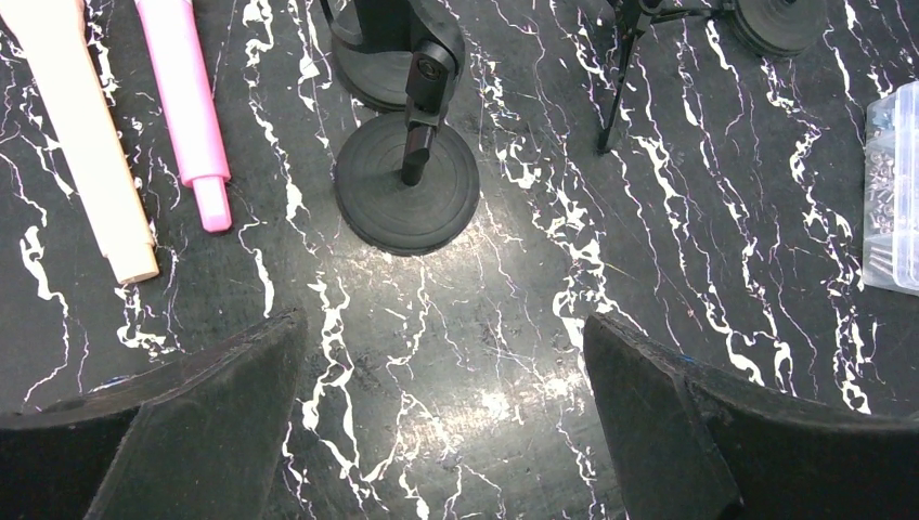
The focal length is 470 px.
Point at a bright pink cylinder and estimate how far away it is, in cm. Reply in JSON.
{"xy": [184, 102], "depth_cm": 32.5}
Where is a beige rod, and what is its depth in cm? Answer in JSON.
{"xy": [81, 141], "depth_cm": 31.0}
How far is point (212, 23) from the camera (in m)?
0.365
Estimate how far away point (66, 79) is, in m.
0.312
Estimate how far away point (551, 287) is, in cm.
39.4
